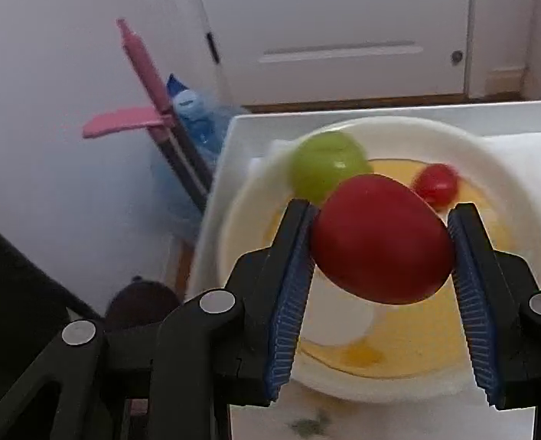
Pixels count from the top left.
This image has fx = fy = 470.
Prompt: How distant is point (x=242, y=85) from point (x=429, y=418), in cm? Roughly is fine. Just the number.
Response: 134

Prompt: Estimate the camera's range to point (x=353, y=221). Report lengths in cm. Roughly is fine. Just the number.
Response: 11

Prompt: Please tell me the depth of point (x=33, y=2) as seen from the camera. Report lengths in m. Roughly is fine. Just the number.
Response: 0.67

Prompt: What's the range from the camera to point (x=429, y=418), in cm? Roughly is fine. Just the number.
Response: 24

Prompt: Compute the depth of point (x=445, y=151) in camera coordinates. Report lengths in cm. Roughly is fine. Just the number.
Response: 31

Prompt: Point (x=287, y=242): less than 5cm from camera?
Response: no

